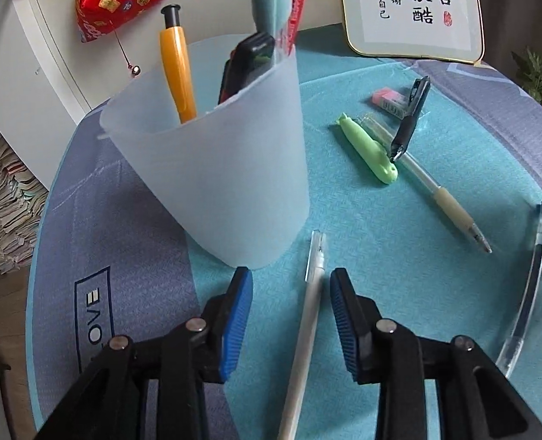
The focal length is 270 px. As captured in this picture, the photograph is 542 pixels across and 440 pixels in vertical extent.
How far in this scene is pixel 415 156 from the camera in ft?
0.52

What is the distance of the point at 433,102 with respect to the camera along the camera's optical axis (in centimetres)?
18.8

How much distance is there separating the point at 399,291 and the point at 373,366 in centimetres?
6.2

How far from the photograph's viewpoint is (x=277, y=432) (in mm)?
91

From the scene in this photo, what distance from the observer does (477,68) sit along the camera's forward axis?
21.5 centimetres

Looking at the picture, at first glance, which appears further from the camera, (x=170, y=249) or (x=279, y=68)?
(x=170, y=249)

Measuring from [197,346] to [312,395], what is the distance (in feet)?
0.20

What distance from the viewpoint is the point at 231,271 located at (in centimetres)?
14.1

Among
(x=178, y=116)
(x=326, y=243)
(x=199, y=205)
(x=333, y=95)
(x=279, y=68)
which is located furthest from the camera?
(x=333, y=95)

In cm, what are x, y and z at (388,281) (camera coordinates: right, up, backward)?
(5.8, -3.1, -12.1)

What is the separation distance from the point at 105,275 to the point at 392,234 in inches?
7.22

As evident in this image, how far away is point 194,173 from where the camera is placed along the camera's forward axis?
7.8cm

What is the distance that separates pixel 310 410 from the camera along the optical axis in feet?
0.31

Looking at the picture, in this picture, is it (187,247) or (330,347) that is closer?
(330,347)

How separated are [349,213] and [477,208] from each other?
8.5 centimetres

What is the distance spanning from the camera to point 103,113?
79 mm

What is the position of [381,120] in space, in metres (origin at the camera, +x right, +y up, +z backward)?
(0.086, 0.078, -0.184)

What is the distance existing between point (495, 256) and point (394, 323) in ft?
0.31

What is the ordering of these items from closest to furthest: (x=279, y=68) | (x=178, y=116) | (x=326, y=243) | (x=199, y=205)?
(x=279, y=68) → (x=199, y=205) → (x=178, y=116) → (x=326, y=243)

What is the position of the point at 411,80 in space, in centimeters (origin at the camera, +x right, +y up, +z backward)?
(13.6, 13.8, -20.8)

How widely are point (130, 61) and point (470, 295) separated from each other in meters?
0.67

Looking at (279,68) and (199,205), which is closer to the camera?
(279,68)

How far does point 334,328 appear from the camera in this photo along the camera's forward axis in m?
0.11
